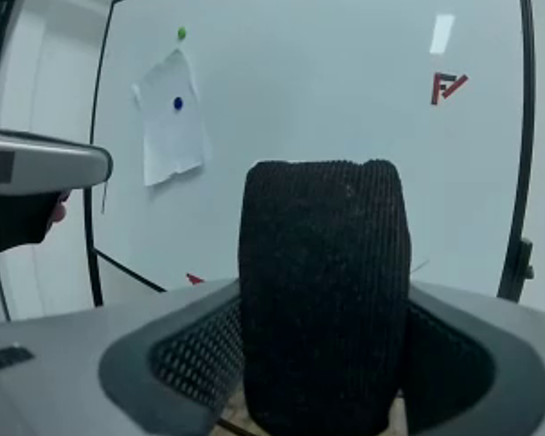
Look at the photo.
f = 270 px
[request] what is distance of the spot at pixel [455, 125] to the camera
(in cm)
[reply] 36.2
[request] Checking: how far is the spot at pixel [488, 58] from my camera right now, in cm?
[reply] 30.5
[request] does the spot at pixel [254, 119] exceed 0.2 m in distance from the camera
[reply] Yes
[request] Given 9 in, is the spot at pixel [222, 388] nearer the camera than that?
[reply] Yes
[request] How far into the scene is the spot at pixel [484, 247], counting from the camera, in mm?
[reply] 387
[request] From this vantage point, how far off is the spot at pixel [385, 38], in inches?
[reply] 14.9
